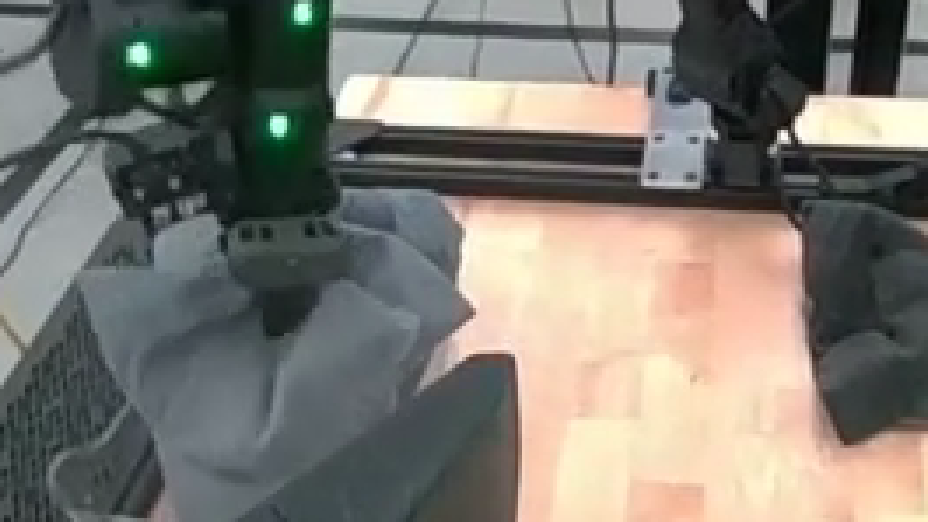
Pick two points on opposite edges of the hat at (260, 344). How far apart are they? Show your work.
True size: about 20.4 cm
Edge pixels: (136, 407), (461, 244)
Size in pixels = sqrt((461 - 136)^2 + (407 - 244)^2) = 364 px
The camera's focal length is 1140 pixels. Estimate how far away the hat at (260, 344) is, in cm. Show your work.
Depth = focal length * true size / size in pixels = 1140 * 20.4 / 364 = 63.9 cm
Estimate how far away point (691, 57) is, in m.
0.88
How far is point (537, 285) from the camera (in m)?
0.89
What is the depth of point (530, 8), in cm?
297.3
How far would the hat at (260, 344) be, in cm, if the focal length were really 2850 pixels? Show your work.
Depth = focal length * true size / size in pixels = 2850 * 20.4 / 364 = 159.7 cm
